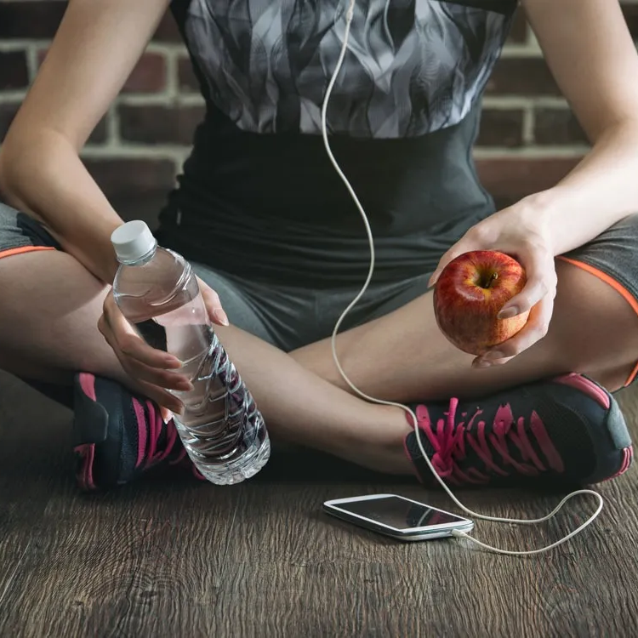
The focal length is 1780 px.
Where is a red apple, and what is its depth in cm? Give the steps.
Position in the image: (478, 299)
Edges: (464, 351), (492, 250)
Apparent size = sqrt((492 - 464)**2 + (351 - 250)**2) = 105 px
Real size ~ 8.2 cm
Depth = focal length * real size / apparent size = 1780 * 8.2 / 105 = 139.0 cm
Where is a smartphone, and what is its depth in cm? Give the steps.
Position in the image: (396, 517)
Edges: (323, 504), (471, 527)
Apparent size = sqrt((471 - 323)**2 + (527 - 504)**2) = 150 px
Real size ~ 12.2 cm
Depth = focal length * real size / apparent size = 1780 * 12.2 / 150 = 144.8 cm
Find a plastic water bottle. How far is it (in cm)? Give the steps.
Position in the image: (201, 356)
Edges: (128, 223), (247, 476)
Apparent size = sqrt((247 - 128)**2 + (476 - 223)**2) = 280 px
Real size ~ 23.5 cm
Depth = focal length * real size / apparent size = 1780 * 23.5 / 280 = 149.4 cm
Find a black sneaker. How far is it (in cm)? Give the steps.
Position in the image: (524, 436)
Edges: (405, 446), (627, 430)
Apparent size = sqrt((627 - 405)**2 + (446 - 430)**2) = 223 px
Real size ~ 18.7 cm
Depth = focal length * real size / apparent size = 1780 * 18.7 / 223 = 149.3 cm
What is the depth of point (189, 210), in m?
1.672
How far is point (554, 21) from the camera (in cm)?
157.9
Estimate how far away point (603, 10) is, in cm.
155.7
